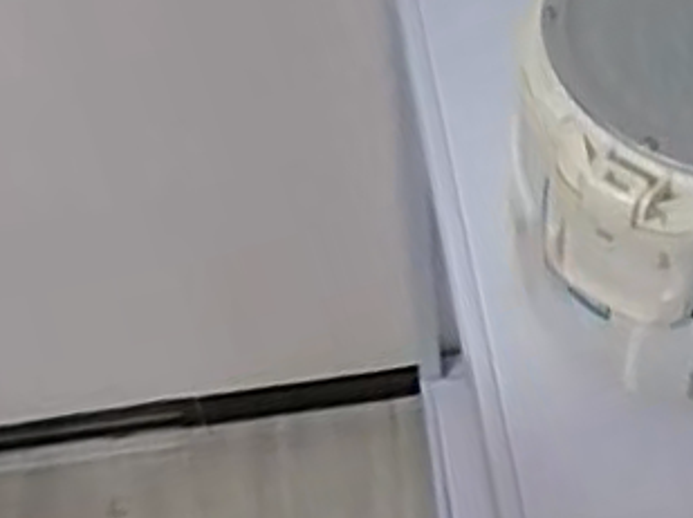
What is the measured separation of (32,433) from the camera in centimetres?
183.5

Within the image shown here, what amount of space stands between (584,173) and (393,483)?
119.6cm

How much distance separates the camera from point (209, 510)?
173.8 centimetres

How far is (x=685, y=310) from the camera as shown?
1.814 ft

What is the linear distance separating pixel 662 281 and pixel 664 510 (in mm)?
182

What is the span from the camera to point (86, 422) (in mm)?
1804

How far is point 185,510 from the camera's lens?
174.8cm

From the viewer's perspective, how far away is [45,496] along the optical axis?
1759 mm

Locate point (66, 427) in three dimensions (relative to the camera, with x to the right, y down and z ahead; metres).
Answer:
(-0.388, 0.233, 1.817)

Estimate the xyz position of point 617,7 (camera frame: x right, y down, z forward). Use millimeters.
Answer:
(119, -110, 566)

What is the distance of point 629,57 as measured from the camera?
54.4cm

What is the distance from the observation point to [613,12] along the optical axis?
0.565 metres

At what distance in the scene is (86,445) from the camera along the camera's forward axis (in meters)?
1.837

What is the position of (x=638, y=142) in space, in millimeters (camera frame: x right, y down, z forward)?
(115, -46, 512)
